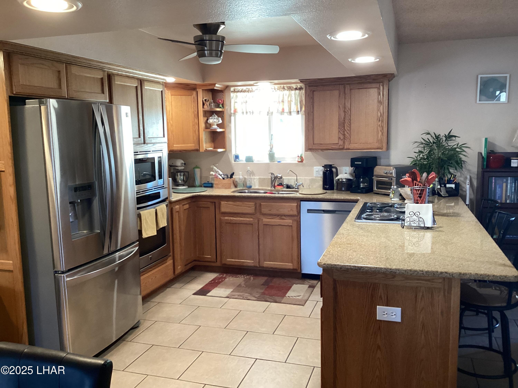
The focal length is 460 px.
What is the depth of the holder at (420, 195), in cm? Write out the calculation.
Edges: (419, 185), (419, 203)
Actual size ≈ 15.5 cm
Size in the image = 203 - 185 = 18 px
Distance from the camera = focal length × actual size / size in the image = 460 × 15.5 / 18 = 396.1 cm
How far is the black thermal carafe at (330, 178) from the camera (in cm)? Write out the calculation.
Edges: (330, 164), (330, 190)
Actual size ≈ 29.4 cm
Size in the image = 190 - 164 = 26 px
Distance from the camera = focal length × actual size / size in the image = 460 × 29.4 / 26 = 520.2 cm
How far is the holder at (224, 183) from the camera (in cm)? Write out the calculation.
Edges: (213, 183), (235, 183)
Actual size ≈ 26.1 cm
Size in the image = 235 - 213 = 22 px
Distance from the camera = focal length × actual size / size in the image = 460 × 26.1 / 22 = 545.7 cm
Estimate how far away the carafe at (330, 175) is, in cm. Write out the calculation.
Edges: (330, 164), (330, 190)
Actual size ≈ 29.3 cm
Size in the image = 190 - 164 = 26 px
Distance from the camera = focal length × actual size / size in the image = 460 × 29.3 / 26 = 518.4 cm
